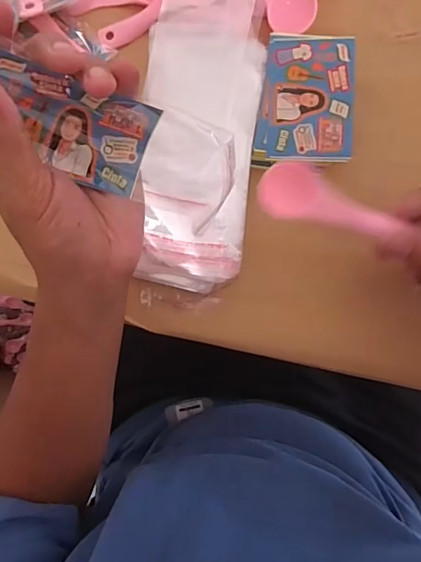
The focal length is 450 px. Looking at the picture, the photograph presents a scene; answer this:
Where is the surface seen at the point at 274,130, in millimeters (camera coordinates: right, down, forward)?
(47, -113, 334)

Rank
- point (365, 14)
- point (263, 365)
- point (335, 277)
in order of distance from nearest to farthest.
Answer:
1. point (335, 277)
2. point (365, 14)
3. point (263, 365)

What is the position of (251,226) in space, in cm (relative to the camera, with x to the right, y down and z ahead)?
(3.1, -4.1, 33.9)

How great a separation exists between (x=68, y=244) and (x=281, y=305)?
0.17m

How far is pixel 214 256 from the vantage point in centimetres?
33.4

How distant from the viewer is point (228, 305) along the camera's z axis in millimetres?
346

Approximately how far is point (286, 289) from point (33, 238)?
0.18 metres

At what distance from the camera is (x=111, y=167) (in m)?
0.26

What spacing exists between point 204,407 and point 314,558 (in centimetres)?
21.6

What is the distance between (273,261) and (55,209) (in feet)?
0.55

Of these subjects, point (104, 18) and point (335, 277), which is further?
point (104, 18)

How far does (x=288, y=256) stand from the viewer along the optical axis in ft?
1.09

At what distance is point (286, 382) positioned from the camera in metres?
0.58

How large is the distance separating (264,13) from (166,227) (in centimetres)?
18.6

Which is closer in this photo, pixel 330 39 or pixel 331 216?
pixel 331 216

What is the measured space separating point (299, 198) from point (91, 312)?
0.501 ft

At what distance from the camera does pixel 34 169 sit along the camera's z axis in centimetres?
21.3

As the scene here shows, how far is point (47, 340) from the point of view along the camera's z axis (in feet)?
0.95

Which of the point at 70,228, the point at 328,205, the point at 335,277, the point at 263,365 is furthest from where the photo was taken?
the point at 263,365

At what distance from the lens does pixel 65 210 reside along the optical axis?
227mm

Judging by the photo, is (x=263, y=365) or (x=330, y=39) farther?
(x=263, y=365)

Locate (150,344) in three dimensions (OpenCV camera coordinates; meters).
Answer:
(-0.082, 0.085, 0.605)

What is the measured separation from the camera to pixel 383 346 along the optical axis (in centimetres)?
35.5
